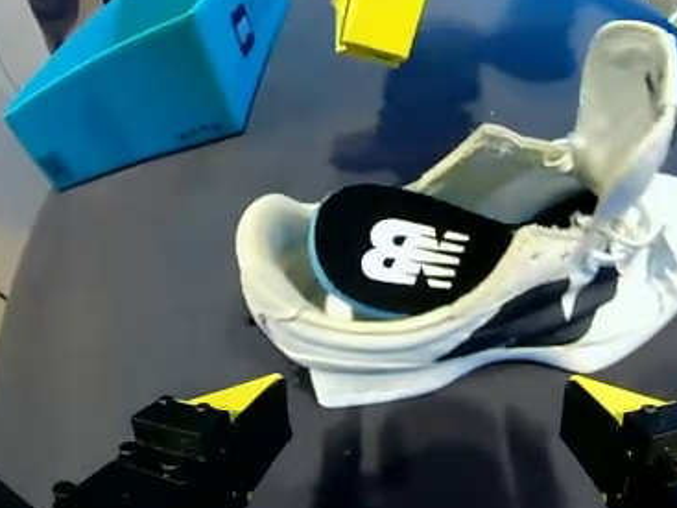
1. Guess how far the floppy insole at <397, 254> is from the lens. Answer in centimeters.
15.6
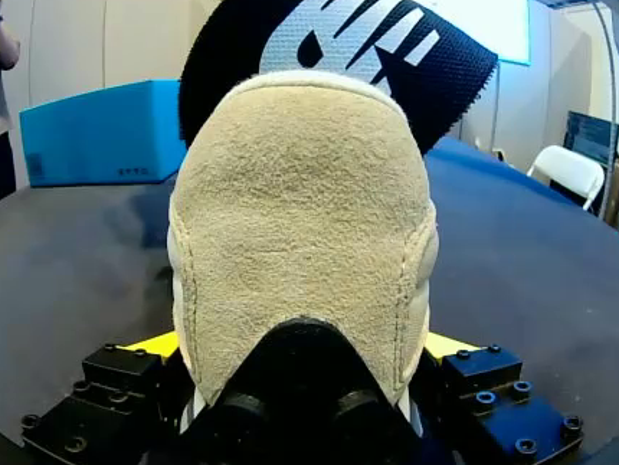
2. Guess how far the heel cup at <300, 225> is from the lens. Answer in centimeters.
7.5
